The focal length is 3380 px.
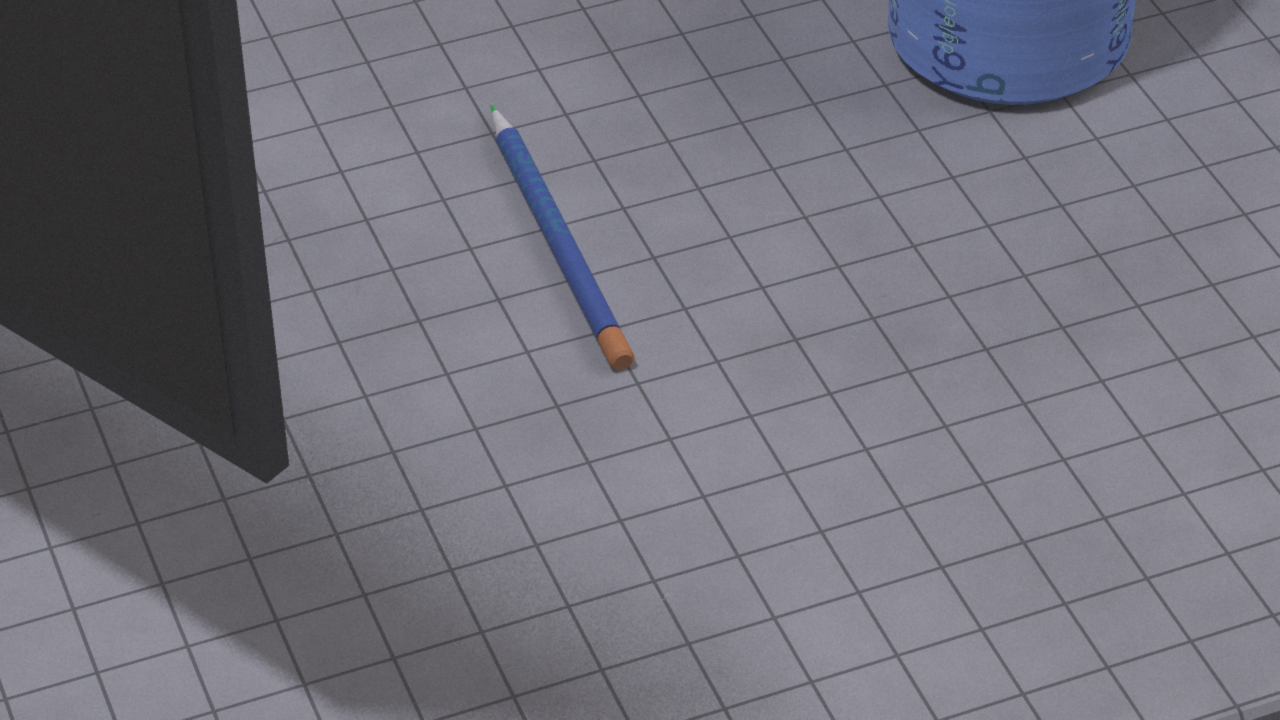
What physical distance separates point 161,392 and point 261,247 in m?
0.068

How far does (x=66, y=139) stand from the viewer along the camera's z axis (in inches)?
30.82

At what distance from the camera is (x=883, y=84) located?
105.1 cm

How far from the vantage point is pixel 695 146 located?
1.030 m

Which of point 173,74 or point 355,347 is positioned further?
point 355,347

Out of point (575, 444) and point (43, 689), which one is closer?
point (43, 689)

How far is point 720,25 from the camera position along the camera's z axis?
107.5cm

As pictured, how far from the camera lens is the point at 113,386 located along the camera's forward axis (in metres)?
0.835

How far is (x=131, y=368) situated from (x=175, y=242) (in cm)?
5.7

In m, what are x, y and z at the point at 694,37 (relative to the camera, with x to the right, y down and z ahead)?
(0.017, -0.102, 1.070)

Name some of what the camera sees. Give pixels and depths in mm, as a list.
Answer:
- pen (563, 245): 986 mm

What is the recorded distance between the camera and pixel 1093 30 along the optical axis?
1.025m

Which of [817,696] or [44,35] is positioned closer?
[44,35]

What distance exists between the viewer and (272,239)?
100.0 centimetres

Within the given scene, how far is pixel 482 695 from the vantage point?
0.867m

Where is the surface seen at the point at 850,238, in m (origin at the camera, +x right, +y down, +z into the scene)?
(0.062, -0.036, 0.998)

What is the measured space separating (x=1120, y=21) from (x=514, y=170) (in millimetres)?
192

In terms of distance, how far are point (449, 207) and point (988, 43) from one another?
17.0cm
